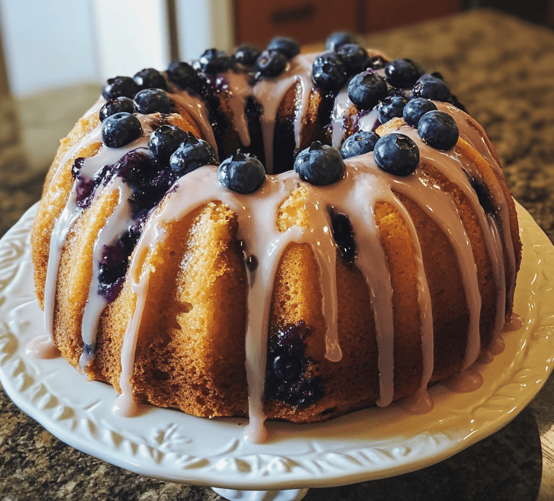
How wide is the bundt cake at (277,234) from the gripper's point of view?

I'd say 22 cm.

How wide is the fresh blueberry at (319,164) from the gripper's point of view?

About 2 cm.

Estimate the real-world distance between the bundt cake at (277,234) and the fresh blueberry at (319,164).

Looks like 4 cm.

